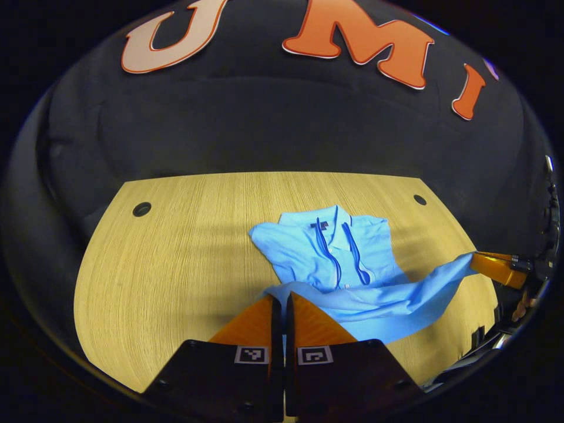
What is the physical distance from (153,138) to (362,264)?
57.9 centimetres

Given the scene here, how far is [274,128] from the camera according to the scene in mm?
401

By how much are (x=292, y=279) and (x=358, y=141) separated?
1.375ft

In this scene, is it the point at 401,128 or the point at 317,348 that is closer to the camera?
the point at 317,348

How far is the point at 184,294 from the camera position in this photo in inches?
10.28

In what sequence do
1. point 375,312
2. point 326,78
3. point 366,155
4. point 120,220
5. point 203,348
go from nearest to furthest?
point 203,348
point 375,312
point 326,78
point 120,220
point 366,155

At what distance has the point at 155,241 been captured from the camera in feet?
1.09

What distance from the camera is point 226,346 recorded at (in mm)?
64

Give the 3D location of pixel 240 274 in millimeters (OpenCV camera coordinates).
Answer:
(-72, 123, 304)

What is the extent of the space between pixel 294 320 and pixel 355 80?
0.48 meters

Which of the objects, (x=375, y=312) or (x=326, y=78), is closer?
(x=375, y=312)

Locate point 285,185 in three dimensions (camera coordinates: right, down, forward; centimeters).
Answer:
(1.0, -8.0, 49.9)

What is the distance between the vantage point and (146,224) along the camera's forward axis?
360mm

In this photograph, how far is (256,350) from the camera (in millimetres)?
63

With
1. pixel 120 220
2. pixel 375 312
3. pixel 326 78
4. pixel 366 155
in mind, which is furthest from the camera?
pixel 366 155

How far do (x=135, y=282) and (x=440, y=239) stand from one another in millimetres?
752

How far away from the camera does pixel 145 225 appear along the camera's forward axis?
357mm

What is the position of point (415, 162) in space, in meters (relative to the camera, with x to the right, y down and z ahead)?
(0.457, -0.194, 0.506)

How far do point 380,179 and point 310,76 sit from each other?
0.44 m

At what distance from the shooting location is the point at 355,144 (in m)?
0.45

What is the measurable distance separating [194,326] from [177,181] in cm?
44.0

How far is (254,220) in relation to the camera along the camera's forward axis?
0.40 metres

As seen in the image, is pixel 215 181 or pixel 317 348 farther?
pixel 215 181
